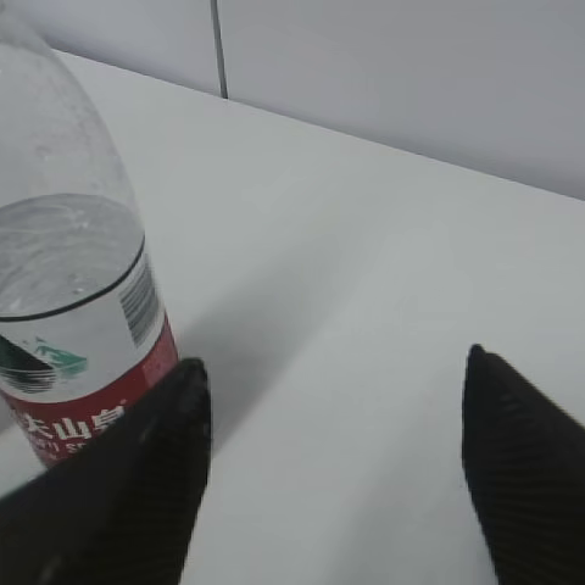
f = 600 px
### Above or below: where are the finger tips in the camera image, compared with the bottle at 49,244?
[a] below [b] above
[a] below

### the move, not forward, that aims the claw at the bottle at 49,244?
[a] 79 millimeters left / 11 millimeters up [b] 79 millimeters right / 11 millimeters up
[a] 79 millimeters left / 11 millimeters up

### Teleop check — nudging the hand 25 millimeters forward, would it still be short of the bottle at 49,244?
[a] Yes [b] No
[a] Yes

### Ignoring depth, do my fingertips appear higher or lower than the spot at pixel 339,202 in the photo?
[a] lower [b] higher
[a] lower

